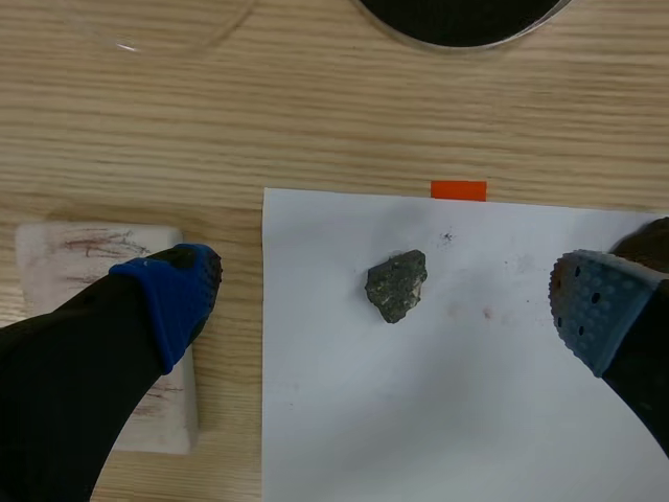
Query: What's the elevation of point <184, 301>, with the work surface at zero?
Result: 66 millimetres
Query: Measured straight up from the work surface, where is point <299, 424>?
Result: 0 millimetres
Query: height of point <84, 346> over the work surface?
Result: 95 millimetres
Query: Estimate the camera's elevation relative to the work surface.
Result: 154 millimetres
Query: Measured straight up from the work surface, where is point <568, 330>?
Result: 60 millimetres
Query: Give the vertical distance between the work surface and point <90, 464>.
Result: 100 millimetres
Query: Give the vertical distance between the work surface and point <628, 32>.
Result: 0 millimetres
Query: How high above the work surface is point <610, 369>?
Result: 76 millimetres
